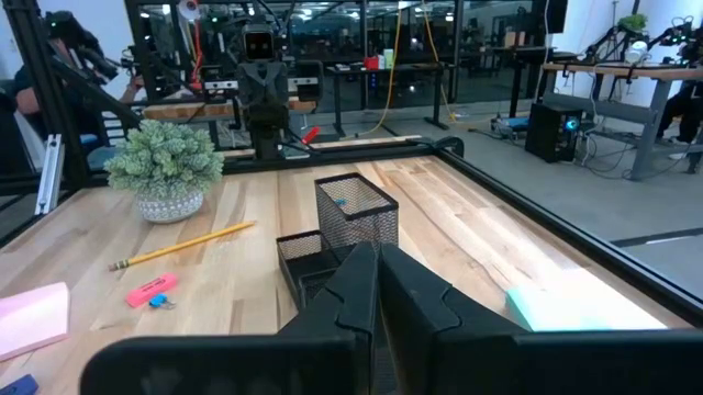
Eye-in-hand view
lens-to-spot at pixel [349, 86] distance	4.83 m
camera depth of the spot at pixel [301, 193]	0.62 m
depth at the spot at pixel [455, 301]	0.07 m
which farther the spot at pixel [533, 140] or the spot at pixel [377, 120]	the spot at pixel [377, 120]
